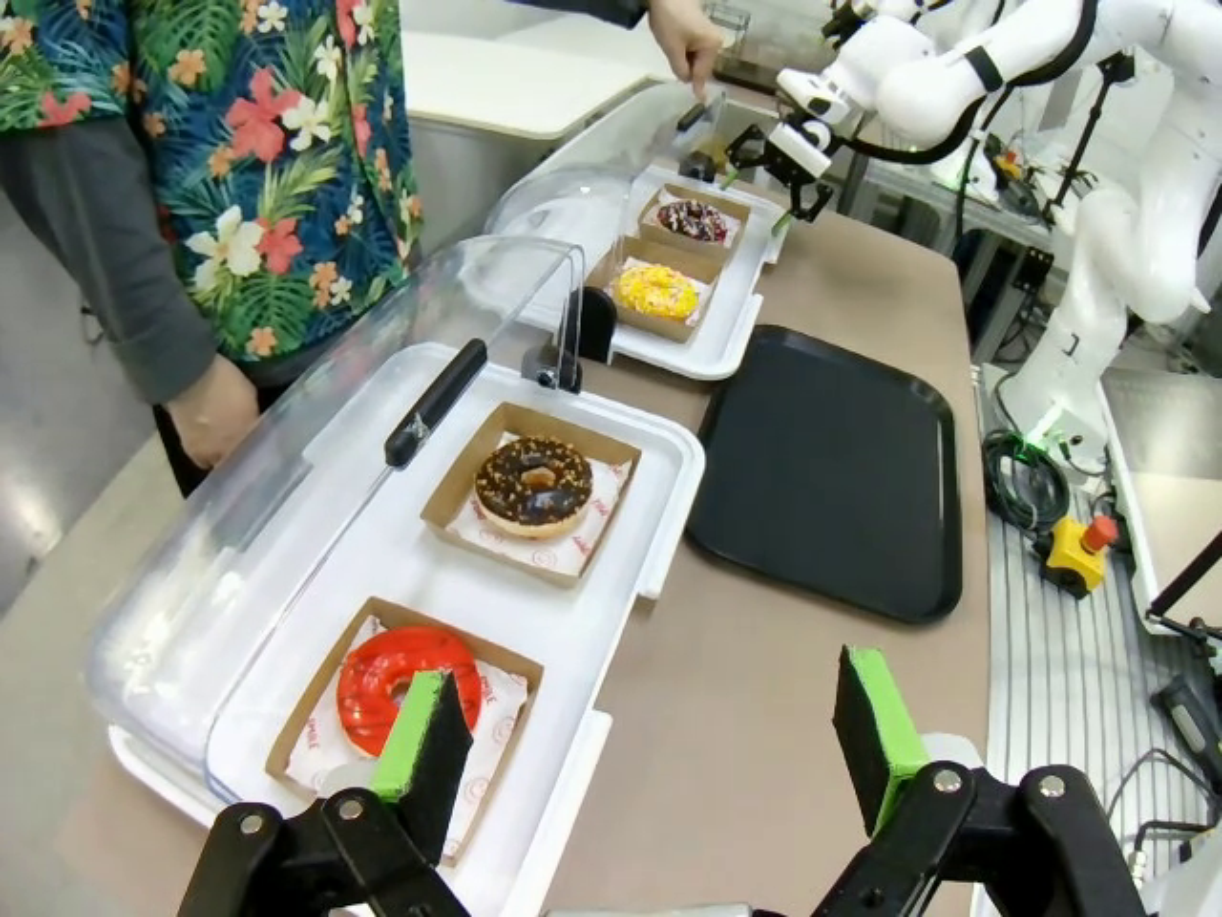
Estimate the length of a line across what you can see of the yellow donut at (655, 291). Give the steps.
Physical span ≈ 9.2 cm
Edge pixels: (615, 284), (698, 297)
Apparent span = sqrt((698 - 615)^2 + (297 - 284)^2) = 84 px
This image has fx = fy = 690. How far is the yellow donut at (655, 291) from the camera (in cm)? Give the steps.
Distance from the camera = focal length * physical span / apparent span = 690 * 9.2 / 84 = 75.6 cm
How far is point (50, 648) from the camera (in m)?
1.29
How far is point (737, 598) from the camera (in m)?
0.52
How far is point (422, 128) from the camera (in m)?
1.16
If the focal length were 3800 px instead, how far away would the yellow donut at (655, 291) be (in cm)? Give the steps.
Distance from the camera = focal length * physical span / apparent span = 3800 * 9.2 / 84 = 416.2 cm
